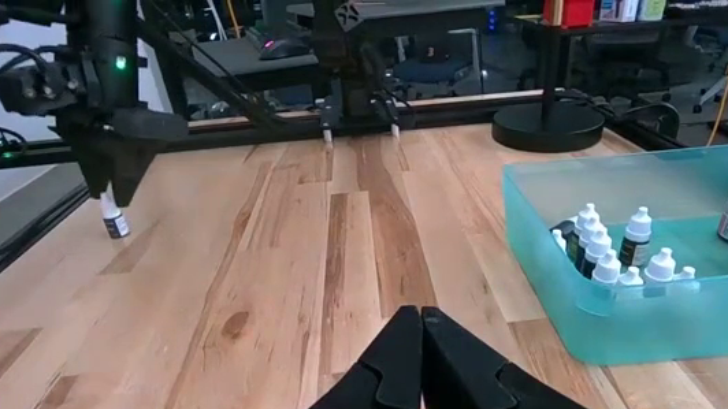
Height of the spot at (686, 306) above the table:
0.043m
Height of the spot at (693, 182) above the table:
0.033m
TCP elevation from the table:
0.141m
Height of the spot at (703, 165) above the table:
0.049m
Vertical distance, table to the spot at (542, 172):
0.056m
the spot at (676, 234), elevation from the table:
0.000m
